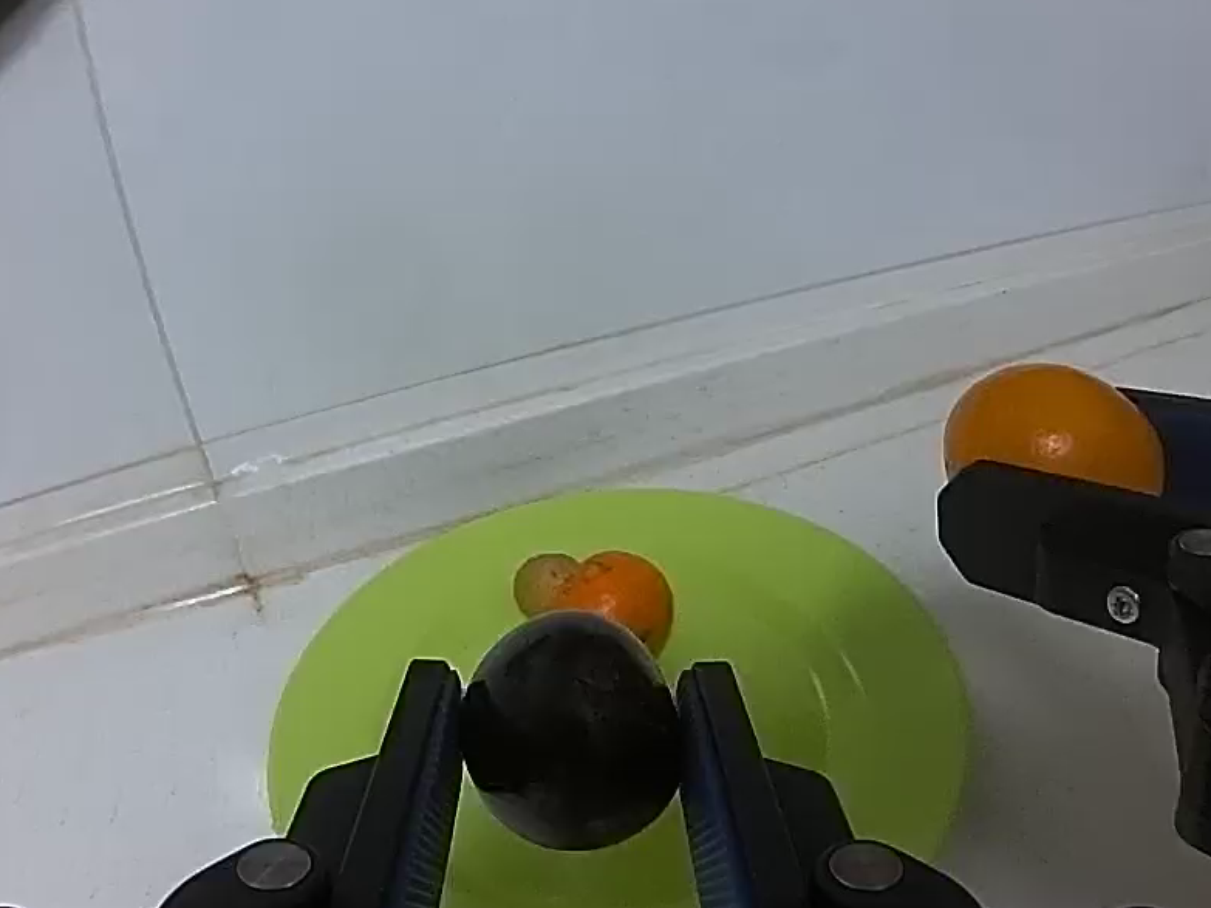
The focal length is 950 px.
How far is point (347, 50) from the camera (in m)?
0.307
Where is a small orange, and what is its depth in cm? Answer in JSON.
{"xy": [1046, 419], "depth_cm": 12.8}
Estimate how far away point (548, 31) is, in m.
0.328
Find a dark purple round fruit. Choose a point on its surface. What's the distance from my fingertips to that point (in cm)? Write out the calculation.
Where the fingertips would meet: at (566, 693), depth ≈ 13.1 cm
Dark purple round fruit: at (565, 720), depth ≈ 10.6 cm
Ahead = object depth - fingertip depth = 10.6 - 13.1 = -2.5 cm
Right of the fingertips ≈ 0.0 cm
Down from the fingertips ≈ -0.3 cm
Total distance = √(ahead² + right² + down²) = √((-2.5)² + 0.0² + (-0.3)²) = 2.5 cm
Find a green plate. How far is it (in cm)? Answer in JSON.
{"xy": [849, 678], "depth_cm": 29.3}
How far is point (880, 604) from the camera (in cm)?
31.1
